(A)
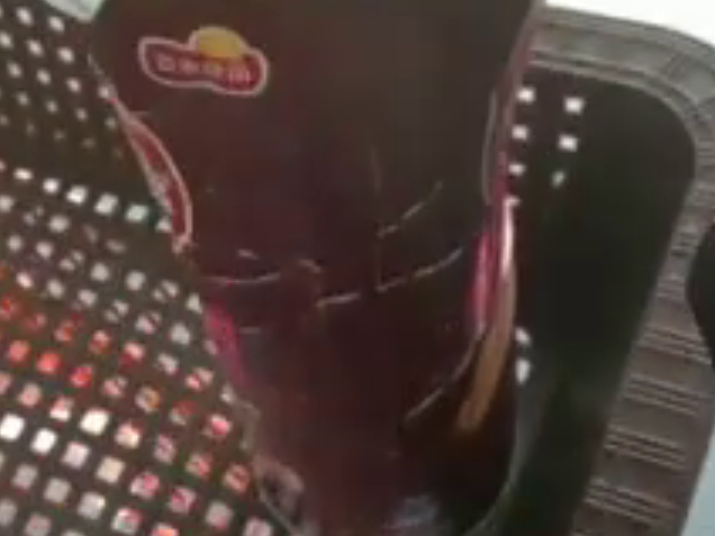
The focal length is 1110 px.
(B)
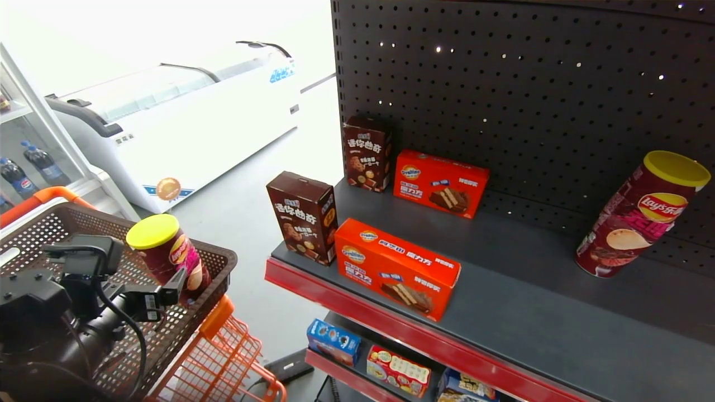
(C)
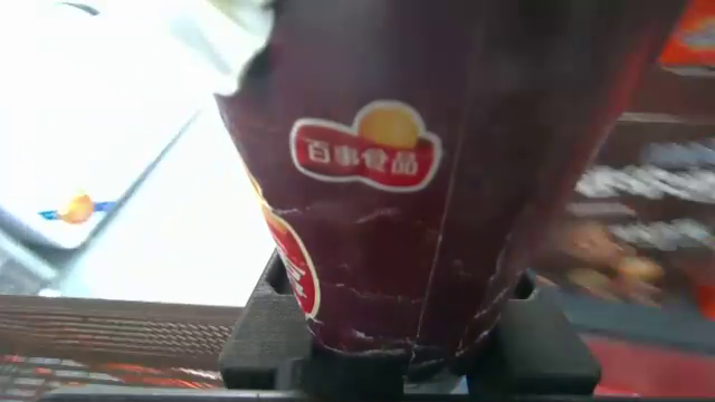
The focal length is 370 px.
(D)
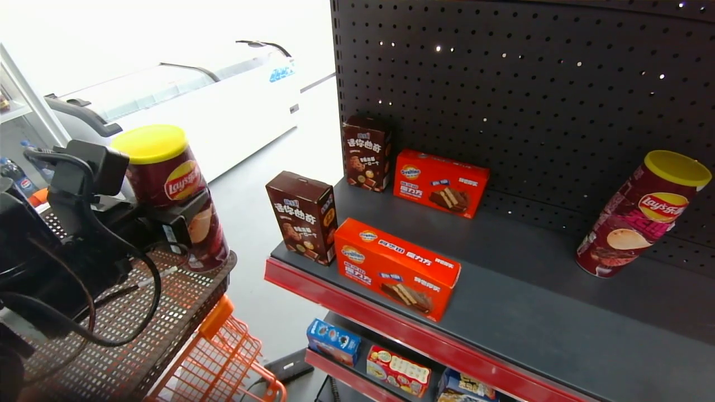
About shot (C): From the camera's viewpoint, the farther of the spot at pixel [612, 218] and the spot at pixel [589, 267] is the spot at pixel [589, 267].
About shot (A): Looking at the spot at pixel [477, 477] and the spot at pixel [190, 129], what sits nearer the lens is the spot at pixel [190, 129].
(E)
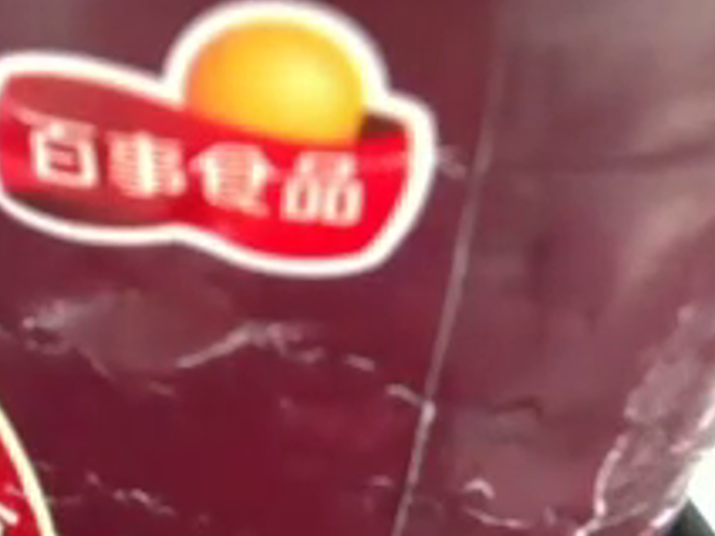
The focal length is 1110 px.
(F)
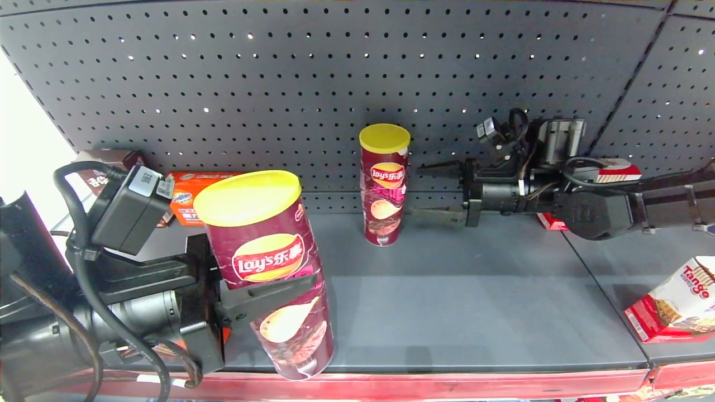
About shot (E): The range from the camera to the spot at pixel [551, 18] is 3.9 centimetres.
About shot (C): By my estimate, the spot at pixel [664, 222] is 19.7 centimetres from the camera.
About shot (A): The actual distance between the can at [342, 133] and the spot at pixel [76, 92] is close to 23.4 centimetres.
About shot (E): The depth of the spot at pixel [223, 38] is 3.9 centimetres.
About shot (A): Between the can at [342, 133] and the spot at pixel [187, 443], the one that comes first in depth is the can at [342, 133].
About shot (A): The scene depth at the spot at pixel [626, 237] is 28.7 centimetres.
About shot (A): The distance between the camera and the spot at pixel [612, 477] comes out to 22.6 centimetres.
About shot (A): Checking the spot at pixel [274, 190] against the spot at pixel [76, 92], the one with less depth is the spot at pixel [274, 190].
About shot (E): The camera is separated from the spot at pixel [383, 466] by 5.2 centimetres.
